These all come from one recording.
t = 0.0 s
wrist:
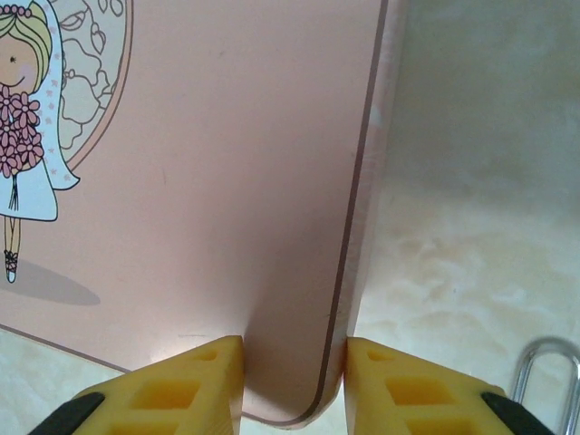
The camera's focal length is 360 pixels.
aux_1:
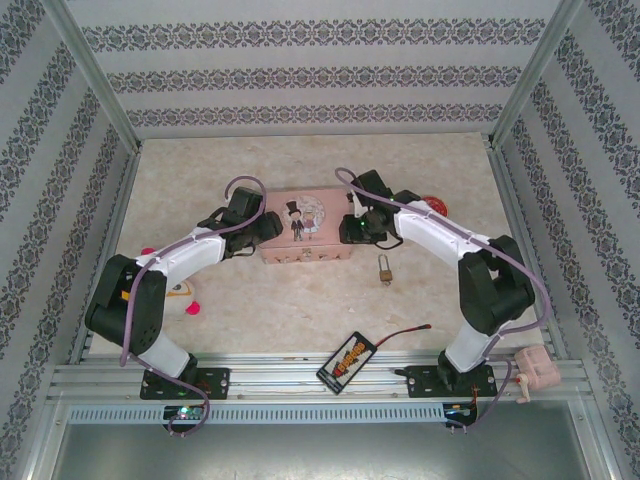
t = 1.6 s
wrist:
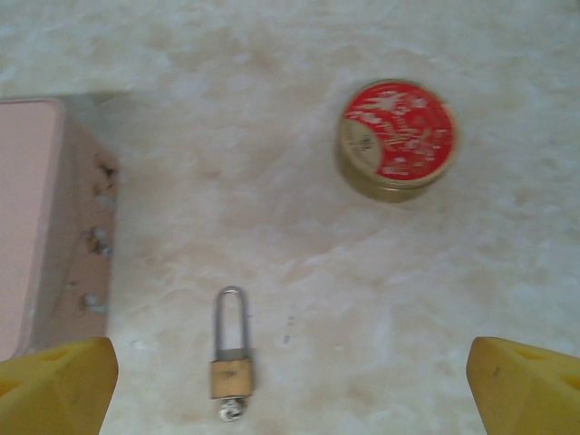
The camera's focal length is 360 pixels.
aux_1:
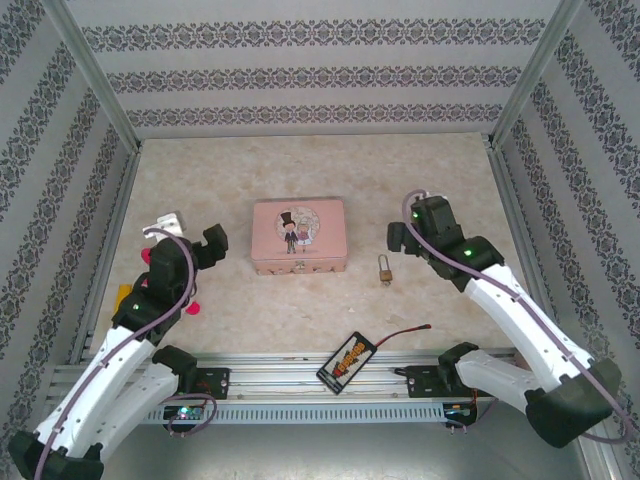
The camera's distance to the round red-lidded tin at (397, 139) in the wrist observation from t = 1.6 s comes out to eleven inches.
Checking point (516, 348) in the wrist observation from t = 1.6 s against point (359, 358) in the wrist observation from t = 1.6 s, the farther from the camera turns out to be point (359, 358) in the wrist observation from t = 1.6 s.
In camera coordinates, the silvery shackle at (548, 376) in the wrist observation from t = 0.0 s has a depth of six inches.
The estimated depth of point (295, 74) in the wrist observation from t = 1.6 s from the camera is fourteen inches.
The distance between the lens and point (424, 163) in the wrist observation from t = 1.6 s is eleven inches.
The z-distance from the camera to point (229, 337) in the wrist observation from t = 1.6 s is eleven inches.
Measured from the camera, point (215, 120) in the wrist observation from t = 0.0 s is three inches away.
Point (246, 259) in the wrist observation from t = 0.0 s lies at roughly three inches from the camera.
